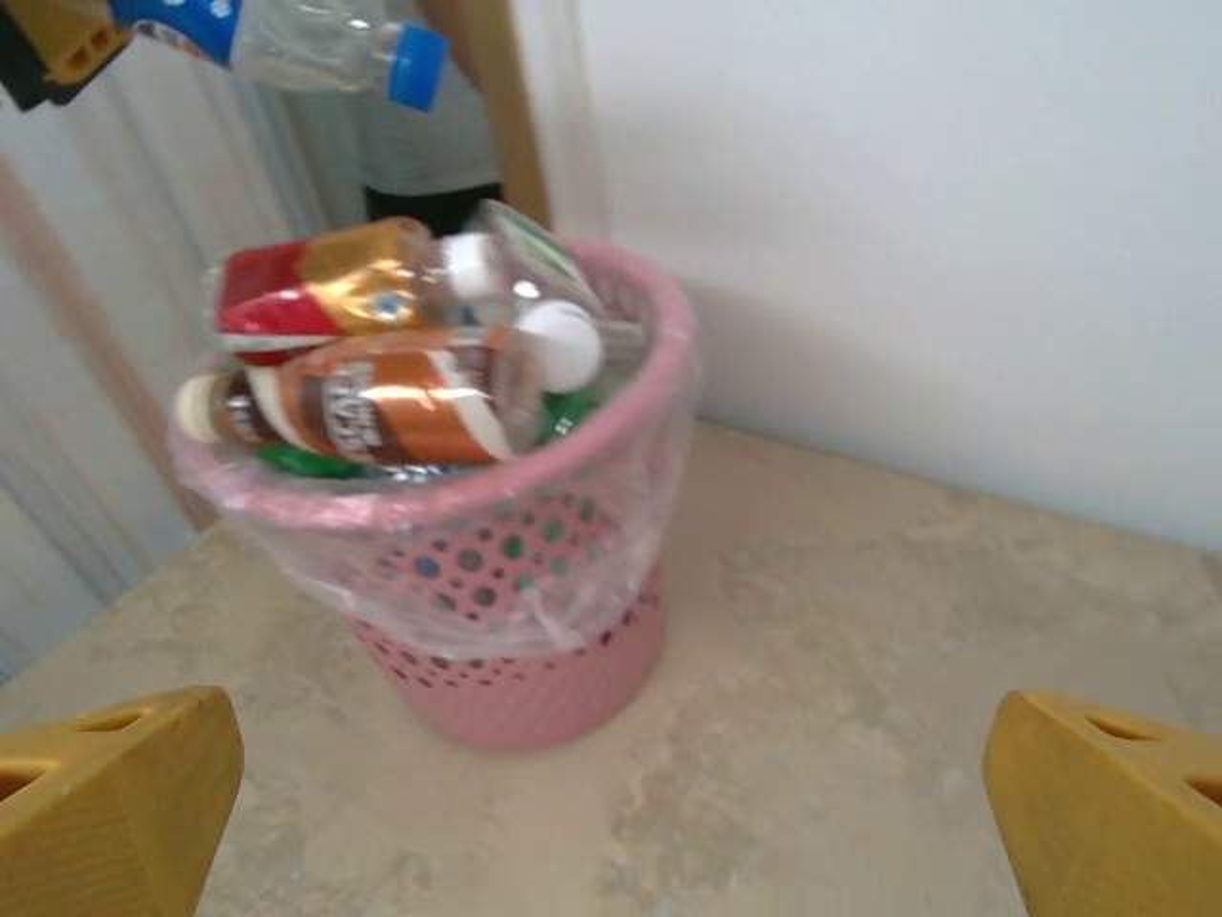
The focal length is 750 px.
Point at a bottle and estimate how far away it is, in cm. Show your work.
Location: (451, 396)
Endpoints: (355, 339), (359, 464)
Size in pixels = sqrt((359 - 355)^2 + (464 - 339)^2) = 125 px
True size ≈ 5.2 cm
Distance = focal length * true size / size in pixels = 750 * 5.2 / 125 = 31.2 cm
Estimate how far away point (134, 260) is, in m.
0.652
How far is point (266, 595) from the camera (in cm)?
63.0
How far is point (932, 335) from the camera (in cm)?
57.2
